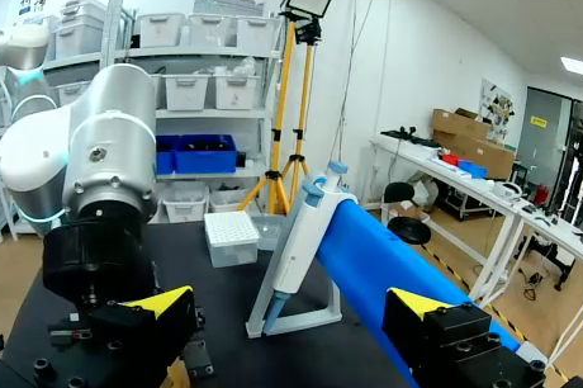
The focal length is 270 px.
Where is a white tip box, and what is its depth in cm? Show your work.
Pixel: (230, 237)
Edge pixels: (207, 241), (259, 235)
Apparent size = sqrt((259 - 207)^2 + (241 - 235)^2) = 52 px
True size ≈ 10.8 cm
Depth = focal length * true size / apparent size = 270 * 10.8 / 52 = 56.1 cm
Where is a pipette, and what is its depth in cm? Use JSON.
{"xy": [306, 230], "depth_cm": 24.8}
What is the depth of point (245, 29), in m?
1.48
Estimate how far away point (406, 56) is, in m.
2.49
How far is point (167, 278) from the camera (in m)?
0.48
